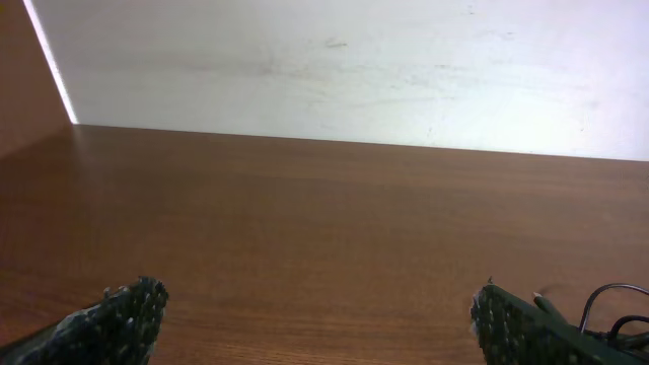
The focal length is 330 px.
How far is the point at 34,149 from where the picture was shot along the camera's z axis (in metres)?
0.543

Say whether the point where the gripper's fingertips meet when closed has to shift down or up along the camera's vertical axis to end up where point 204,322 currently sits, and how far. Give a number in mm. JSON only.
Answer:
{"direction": "down", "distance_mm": 85}

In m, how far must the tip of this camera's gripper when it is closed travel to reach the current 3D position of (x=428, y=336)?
0.221

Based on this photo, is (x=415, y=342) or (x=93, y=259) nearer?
(x=415, y=342)

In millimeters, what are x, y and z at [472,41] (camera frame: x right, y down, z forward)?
(235, -227, 523)

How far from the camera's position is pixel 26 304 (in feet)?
0.938

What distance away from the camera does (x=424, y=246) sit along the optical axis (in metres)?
0.372

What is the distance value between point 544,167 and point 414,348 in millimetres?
452

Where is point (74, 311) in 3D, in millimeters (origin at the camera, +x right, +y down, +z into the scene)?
(-218, 112, 283)

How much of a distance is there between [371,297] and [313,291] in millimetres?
55

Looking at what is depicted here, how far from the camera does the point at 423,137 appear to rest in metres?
0.613

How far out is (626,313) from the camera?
0.302 m

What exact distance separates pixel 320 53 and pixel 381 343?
45.5 cm

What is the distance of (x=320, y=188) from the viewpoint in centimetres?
47.3

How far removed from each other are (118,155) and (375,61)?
454 mm

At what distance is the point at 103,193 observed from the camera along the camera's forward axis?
44.1 cm

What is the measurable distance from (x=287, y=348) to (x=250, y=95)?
46.1 cm

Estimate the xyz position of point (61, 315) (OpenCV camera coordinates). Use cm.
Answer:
(-22.5, 11.3, 27.7)

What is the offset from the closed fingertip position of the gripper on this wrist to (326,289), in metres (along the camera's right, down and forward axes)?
(0.002, 0.068, 0.219)

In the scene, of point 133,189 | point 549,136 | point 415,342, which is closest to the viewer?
point 415,342

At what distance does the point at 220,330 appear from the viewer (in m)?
0.273

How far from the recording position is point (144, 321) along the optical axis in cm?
8.5

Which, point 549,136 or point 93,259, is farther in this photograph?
point 549,136

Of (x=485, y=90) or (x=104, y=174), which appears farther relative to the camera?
(x=485, y=90)

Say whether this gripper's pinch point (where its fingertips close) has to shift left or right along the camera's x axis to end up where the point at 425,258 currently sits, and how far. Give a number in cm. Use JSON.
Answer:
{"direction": "right", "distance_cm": 11.0}

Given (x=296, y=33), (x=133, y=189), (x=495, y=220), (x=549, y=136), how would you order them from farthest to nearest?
(x=549, y=136), (x=296, y=33), (x=133, y=189), (x=495, y=220)

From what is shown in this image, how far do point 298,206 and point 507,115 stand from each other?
1.352 feet
